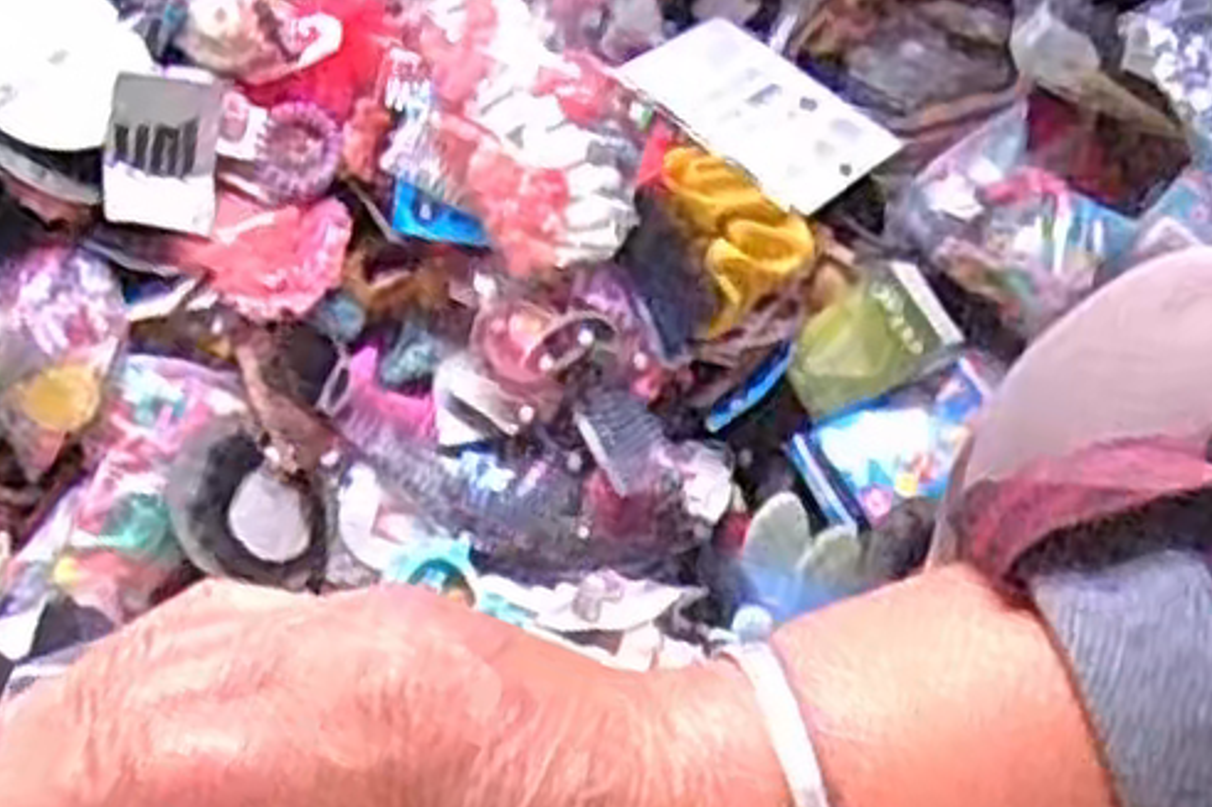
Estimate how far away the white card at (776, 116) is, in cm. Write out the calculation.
Edge pixels: (668, 39), (858, 183)
True size ~ 13.5 cm
Apparent size = sqrt((858 - 668)**2 + (183 - 39)**2) = 238 px
Focal length ~ 1660 px
Depth = focal length * true size / apparent size = 1660 * 13.5 / 238 = 94.2 cm
